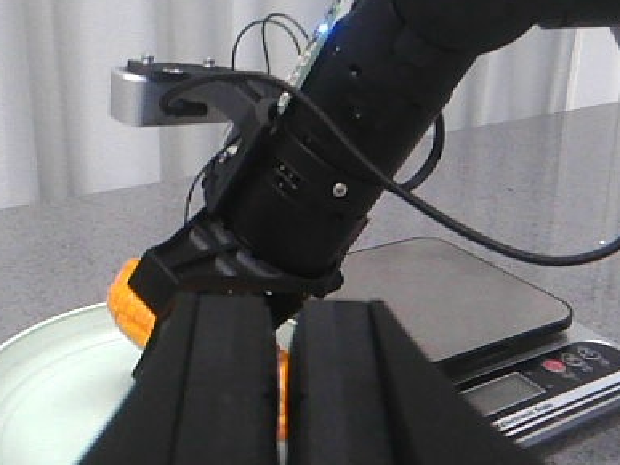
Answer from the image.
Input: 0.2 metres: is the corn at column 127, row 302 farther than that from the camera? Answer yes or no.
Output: Yes
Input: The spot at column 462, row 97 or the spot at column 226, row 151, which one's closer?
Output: The spot at column 226, row 151
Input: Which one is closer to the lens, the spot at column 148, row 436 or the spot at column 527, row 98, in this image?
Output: The spot at column 148, row 436
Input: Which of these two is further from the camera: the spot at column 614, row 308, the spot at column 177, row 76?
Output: The spot at column 614, row 308
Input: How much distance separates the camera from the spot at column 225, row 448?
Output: 0.082 metres
